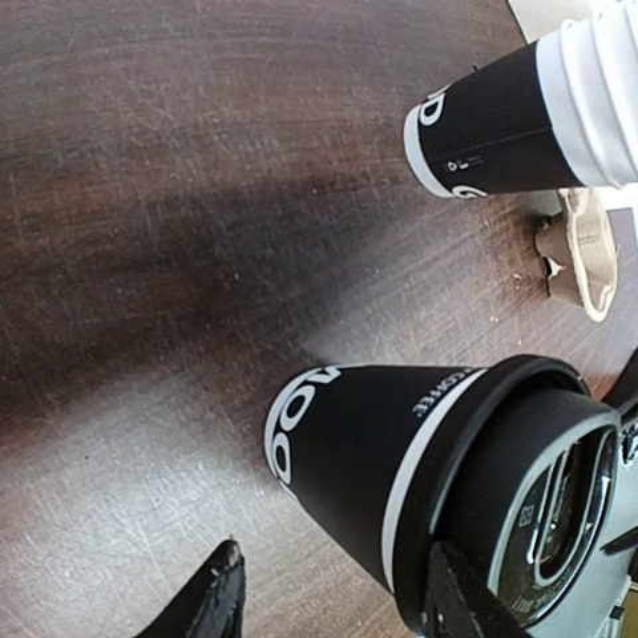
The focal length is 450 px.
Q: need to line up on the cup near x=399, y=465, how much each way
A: 0.6 inches to the right, 0.5 inches up
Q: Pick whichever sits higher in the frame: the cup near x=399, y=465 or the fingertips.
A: the cup near x=399, y=465
